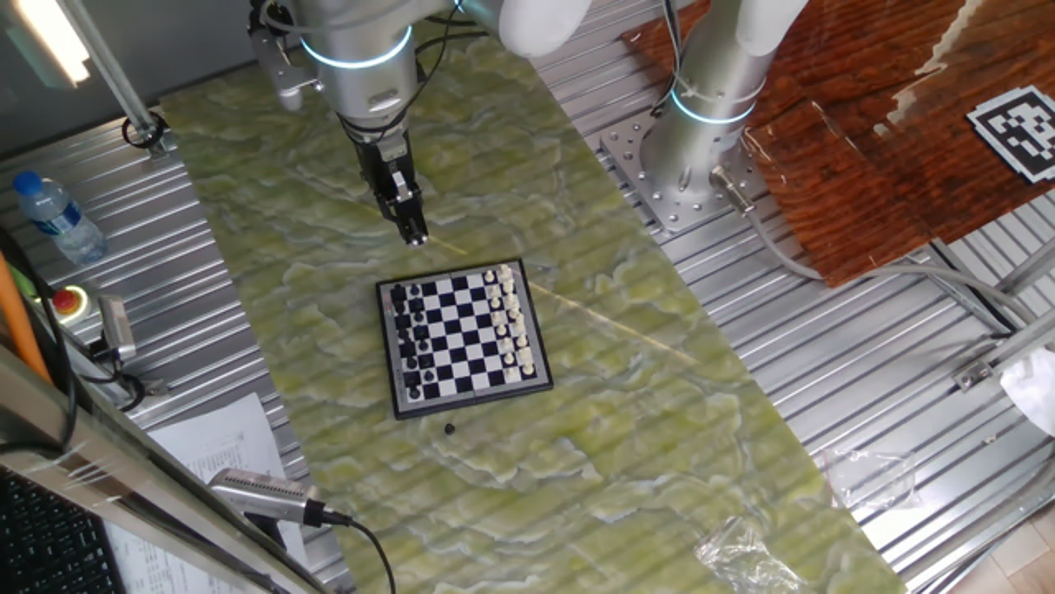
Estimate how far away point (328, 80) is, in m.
0.706
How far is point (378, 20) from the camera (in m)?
0.646
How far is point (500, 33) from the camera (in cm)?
64.0
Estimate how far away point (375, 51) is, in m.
0.671
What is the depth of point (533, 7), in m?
0.610
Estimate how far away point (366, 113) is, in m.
0.735
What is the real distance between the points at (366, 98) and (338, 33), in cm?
8.0
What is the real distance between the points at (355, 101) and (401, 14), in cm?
9.8
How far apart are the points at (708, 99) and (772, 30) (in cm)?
13.6
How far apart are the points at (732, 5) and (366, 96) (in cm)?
46.7
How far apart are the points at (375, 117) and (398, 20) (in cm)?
10.8
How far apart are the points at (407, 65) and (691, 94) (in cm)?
48.8
